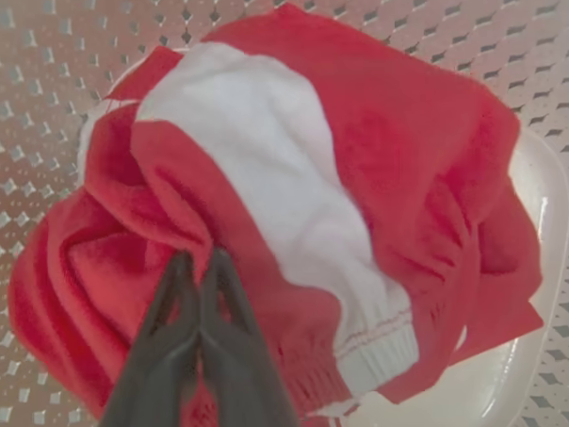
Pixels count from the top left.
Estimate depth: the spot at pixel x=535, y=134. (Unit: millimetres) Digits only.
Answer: 246
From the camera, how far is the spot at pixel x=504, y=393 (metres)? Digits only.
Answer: 0.267
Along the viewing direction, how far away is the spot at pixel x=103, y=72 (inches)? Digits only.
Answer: 7.5
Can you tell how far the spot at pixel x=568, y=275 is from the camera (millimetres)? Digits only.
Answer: 259
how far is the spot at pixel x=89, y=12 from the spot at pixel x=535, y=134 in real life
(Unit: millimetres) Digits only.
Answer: 212
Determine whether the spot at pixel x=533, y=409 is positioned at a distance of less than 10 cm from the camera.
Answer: no
